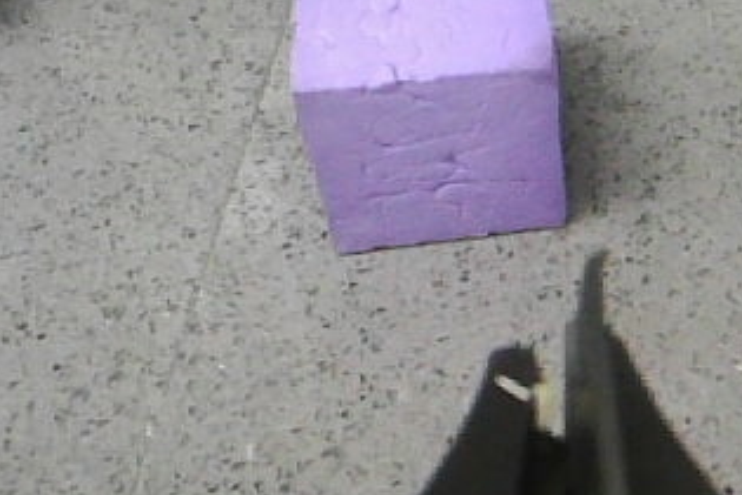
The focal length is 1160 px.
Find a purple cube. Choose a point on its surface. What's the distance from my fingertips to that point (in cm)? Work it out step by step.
Where the fingertips would meet: pixel (568, 432), depth ≈ 11.7 cm
Purple cube: pixel (422, 60), depth ≈ 25.4 cm
Ahead = object depth - fingertip depth = 25.4 - 11.7 = 13.7 cm
Right of the fingertips ≈ -2.8 cm
Down from the fingertips ≈ -4.4 cm
Total distance = √(ahead² + right² + down²) = √(13.7² + (-2.8)² + (-4.4)²) = 14.7 cm
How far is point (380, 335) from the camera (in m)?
0.275
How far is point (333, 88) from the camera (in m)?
0.250
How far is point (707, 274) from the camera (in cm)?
28.2
